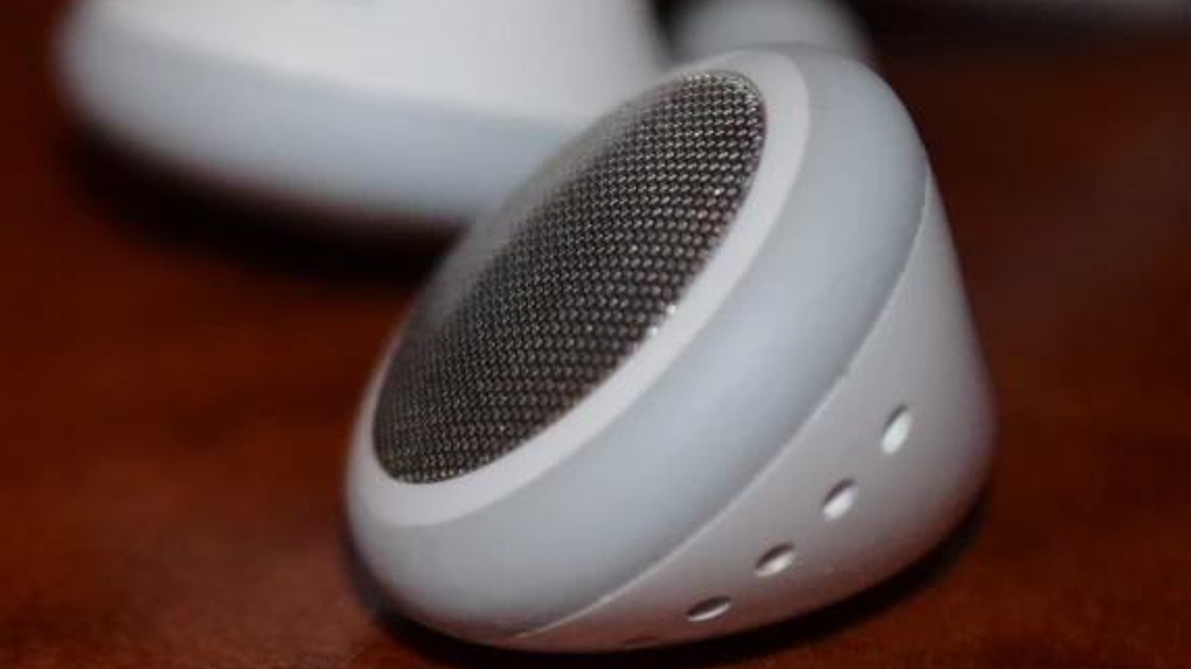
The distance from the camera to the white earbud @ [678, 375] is 62 millimetres.
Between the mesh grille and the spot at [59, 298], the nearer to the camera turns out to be the mesh grille.
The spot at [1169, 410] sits 78 millimetres from the camera.
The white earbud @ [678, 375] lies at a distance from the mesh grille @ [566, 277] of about 5 millimetres.
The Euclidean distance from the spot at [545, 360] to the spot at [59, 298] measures 25 millimetres.
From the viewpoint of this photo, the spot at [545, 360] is 64 millimetres away.
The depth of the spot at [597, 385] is 63 millimetres.
